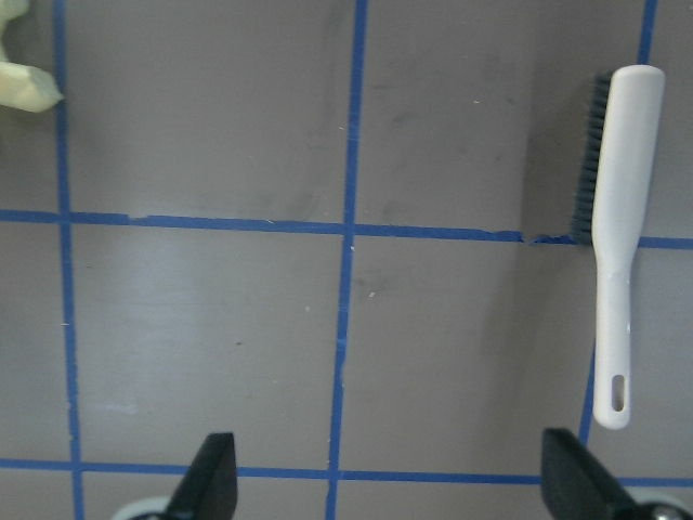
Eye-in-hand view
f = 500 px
will need to grip the handle near (612, 356), how wide is it
I need it in cm.
2.4
How long would the handle near (612, 356) be if I held it up to a ruler? I need it in cm.
12.0
I'd like the distance from the camera to the handle near (612, 356). I need it in cm.
38.5
